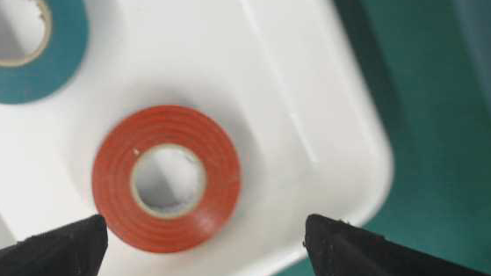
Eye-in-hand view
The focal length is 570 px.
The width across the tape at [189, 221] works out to 7 cm.
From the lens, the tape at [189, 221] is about 29 cm away.
